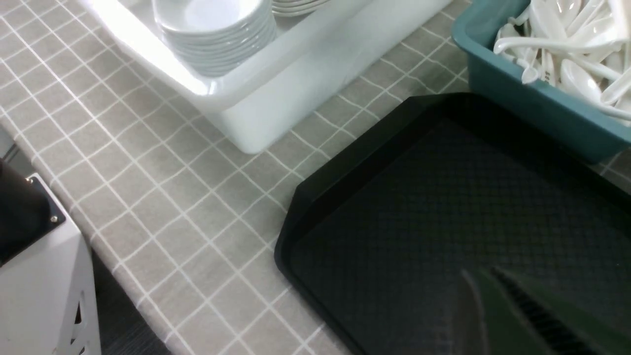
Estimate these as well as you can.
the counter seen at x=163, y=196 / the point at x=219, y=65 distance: 6 inches
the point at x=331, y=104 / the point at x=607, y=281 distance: 13 inches
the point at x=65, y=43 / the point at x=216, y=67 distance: 11 inches
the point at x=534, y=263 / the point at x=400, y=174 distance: 6 inches
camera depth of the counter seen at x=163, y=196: 20 inches
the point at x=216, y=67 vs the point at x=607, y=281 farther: the point at x=216, y=67
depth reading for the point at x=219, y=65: 20 inches
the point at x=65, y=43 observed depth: 25 inches
